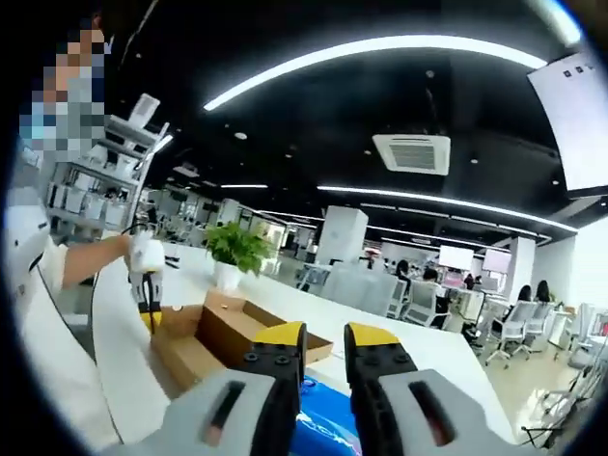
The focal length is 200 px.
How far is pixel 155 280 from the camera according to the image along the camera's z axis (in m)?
0.331

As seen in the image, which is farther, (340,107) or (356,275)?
(340,107)

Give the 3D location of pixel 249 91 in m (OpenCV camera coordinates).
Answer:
(-0.742, -1.779, 2.141)

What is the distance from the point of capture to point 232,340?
1.193 ft

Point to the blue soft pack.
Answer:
(322,431)

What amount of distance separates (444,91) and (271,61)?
1.814m

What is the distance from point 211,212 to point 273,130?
3.122 metres

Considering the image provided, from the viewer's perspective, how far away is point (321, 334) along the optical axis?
652mm

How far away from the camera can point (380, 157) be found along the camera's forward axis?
2.879m

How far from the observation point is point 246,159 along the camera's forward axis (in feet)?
13.550

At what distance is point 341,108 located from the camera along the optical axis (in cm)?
213.3

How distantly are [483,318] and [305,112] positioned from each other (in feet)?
14.045

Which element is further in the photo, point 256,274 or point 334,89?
point 334,89

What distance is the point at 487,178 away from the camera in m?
2.144

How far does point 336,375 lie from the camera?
15.53 inches

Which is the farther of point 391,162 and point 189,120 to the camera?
point 189,120

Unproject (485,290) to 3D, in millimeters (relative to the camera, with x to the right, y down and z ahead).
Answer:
(2966, 1029, 2211)

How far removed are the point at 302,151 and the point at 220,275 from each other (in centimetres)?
294.4
